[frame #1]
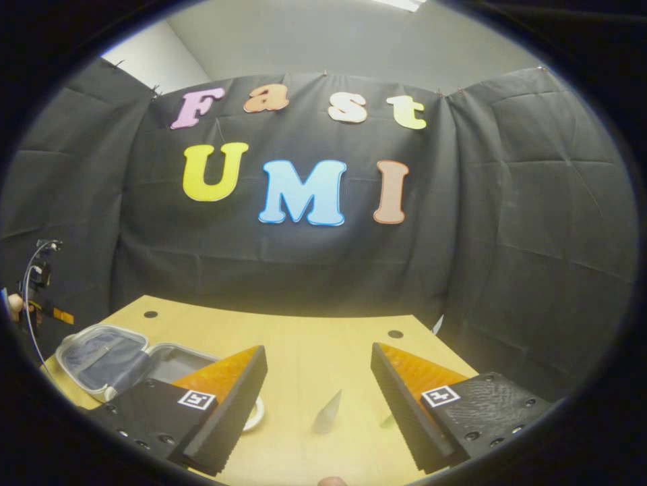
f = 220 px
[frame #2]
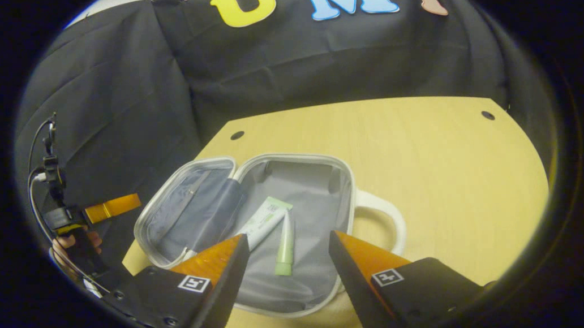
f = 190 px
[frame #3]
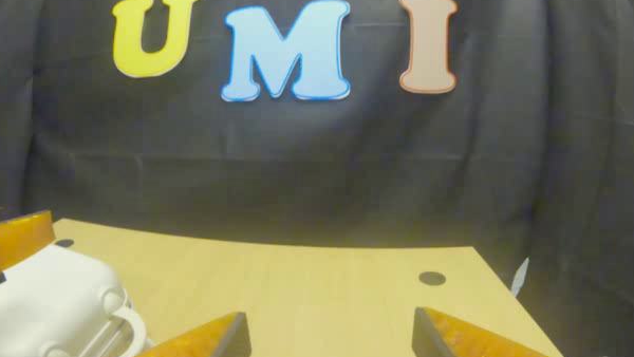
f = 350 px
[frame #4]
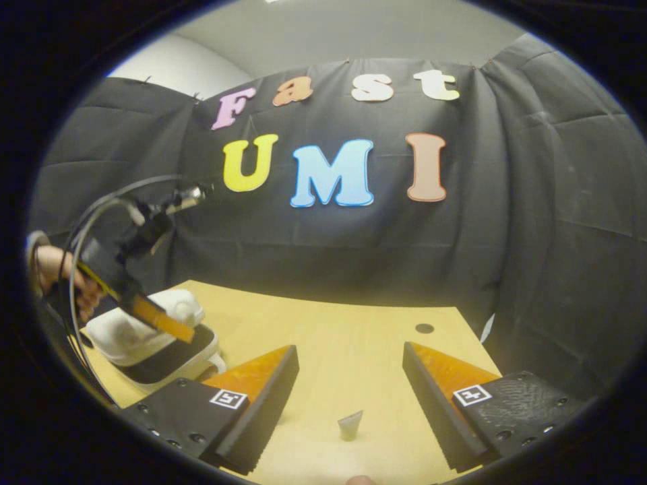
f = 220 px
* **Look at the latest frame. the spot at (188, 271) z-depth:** 1023 mm
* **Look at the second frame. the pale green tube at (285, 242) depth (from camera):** 259 mm
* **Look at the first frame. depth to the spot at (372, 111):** 819 mm
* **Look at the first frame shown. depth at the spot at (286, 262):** 801 mm
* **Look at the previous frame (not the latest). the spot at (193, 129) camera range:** 814 mm
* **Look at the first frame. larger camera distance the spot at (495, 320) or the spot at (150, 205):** The spot at (150, 205)
